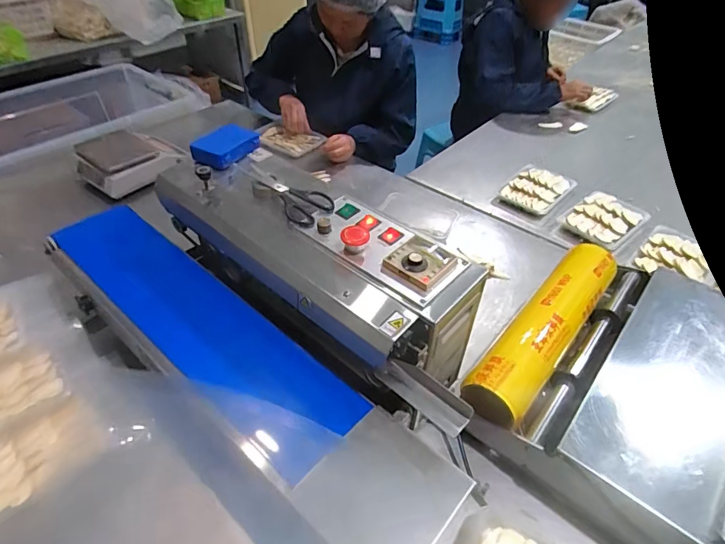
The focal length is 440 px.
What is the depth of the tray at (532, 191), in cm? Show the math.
Edges: (498, 196), (575, 184)
Real span ≈ 21.7 cm
Span in the image = √((575 - 498)² + (196 - 184)²) = 78 px
Distance from the camera = focal length × real span / span in the image = 440 × 21.7 / 78 = 122.4 cm
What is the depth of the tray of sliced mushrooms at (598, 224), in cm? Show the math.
Edges: (560, 220), (648, 217)
Real span ≈ 22.8 cm
Span in the image = √((648 - 560)² + (220 - 217)²) = 88 px
Distance from the camera = focal length × real span / span in the image = 440 × 22.8 / 88 = 114.0 cm
